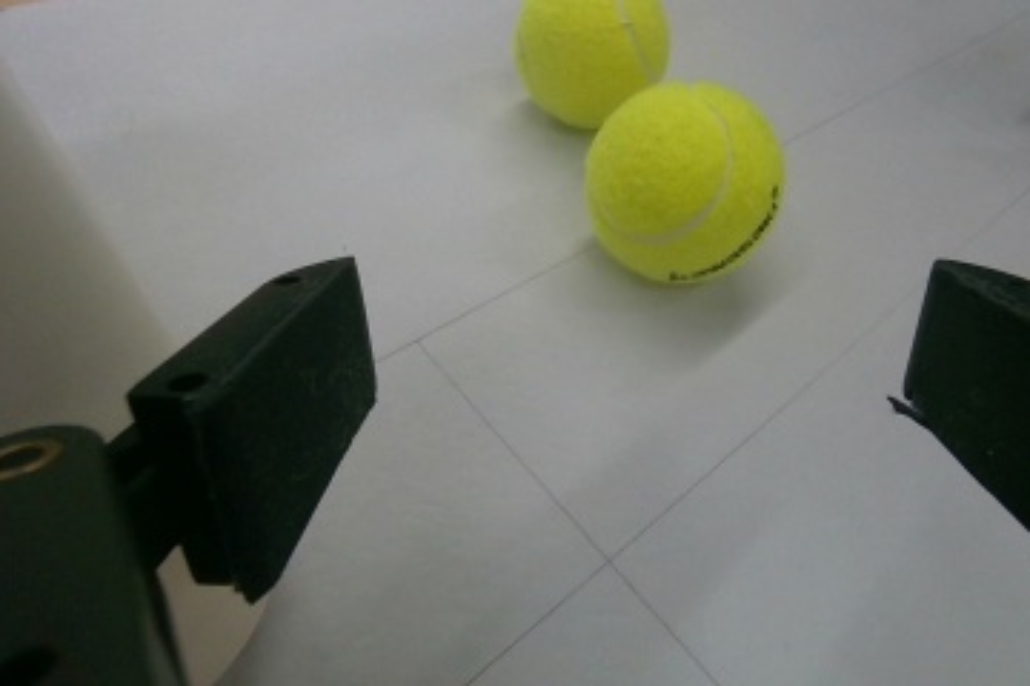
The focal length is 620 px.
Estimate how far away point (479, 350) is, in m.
0.195
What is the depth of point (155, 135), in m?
0.244
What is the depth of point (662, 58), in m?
0.259
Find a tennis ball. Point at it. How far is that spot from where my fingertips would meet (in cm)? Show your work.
Where the fingertips would meet: pixel (627, 315), depth ≈ 10.8 cm
Tennis ball: pixel (590, 41), depth ≈ 23.9 cm
Forward = object depth − fingertip depth = 23.9 − 10.8 = 13.1 cm
Right of the fingertips ≈ -0.8 cm
Down from the fingertips ≈ -11.2 cm
Total distance = √(forward² + right² + down²) = √(13.1² + (-0.8)² + (-11.2)²) = 17.3 cm
